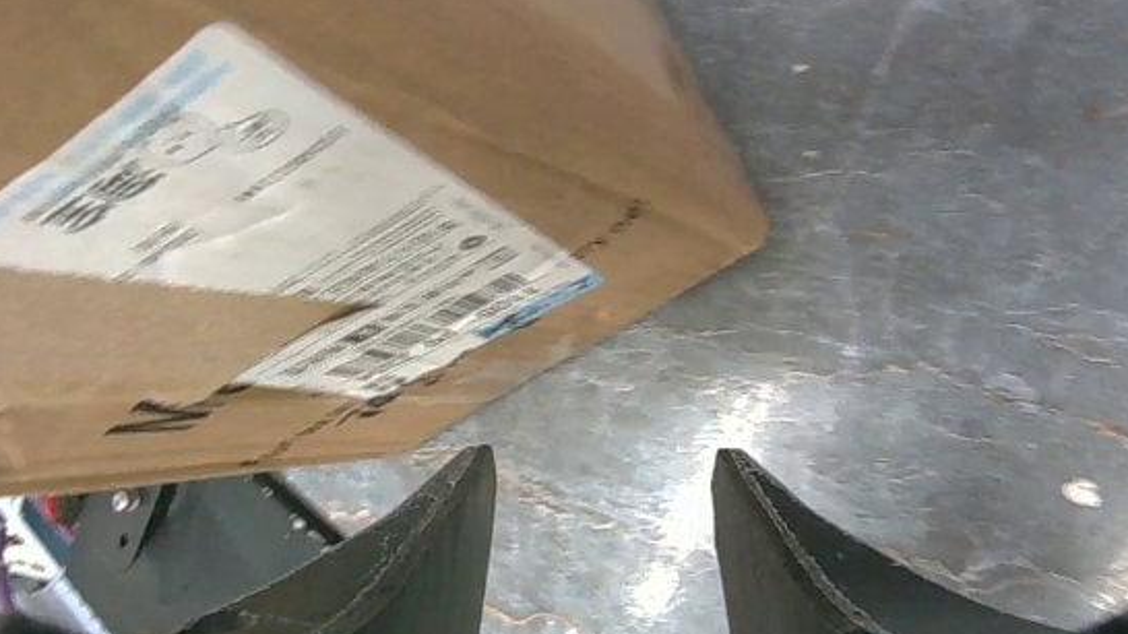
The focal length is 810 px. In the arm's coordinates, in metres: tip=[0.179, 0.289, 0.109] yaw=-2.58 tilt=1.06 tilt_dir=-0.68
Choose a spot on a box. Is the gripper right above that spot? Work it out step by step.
Box: at (335, 143)
Where the gripper would land: (771, 454)
Gap right in the image ≈ -0.014 m
Gap up in the image ≈ 0.048 m
Image right, in the arm's axes = (cos(yaw), sin(yaw)) = (cos(-2.58), sin(-2.58)) = (-0.846, -0.533)
Image up, in the arm's axes = (-sin(yaw), cos(yaw)) = (0.533, -0.846)
Move = gap right * image right + gap up * image up = -0.014 * (-0.846, -0.533) + 0.048 * (0.533, -0.846) = (0.037, -0.033) m
Goal = tip + move = (0.179, 0.289) + (0.037, -0.033) = (0.216, 0.256) m
Distance to move = sqrt(0.037^2 + (-0.033)^2) = 0.050 m
Lined up (within 0.02 m)? 0.050 >= 0.02, so no
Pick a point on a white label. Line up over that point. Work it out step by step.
White label: at (234, 180)
Where the gripper would land: (771, 454)
Gap right in the image ≈ -0.025 m
Gap up in the image ≈ 0.042 m
Image right, in the arm's axes = (cos(yaw), sin(yaw)) = (cos(-2.58), sin(-2.58)) = (-0.846, -0.533)
Image up, in the arm's axes = (-sin(yaw), cos(yaw)) = (0.533, -0.846)
Move = gap right * image right + gap up * image up = -0.025 * (-0.846, -0.533) + 0.042 * (0.533, -0.846) = (0.044, -0.022) m
Goal = tip + move = (0.179, 0.289) + (0.044, -0.022) = (0.223, 0.267) m
Distance to move = sqrt(0.044^2 + (-0.022)^2) = 0.049 m
Lined up before moving (within 0.02 m)? 0.049 >= 0.02, so no
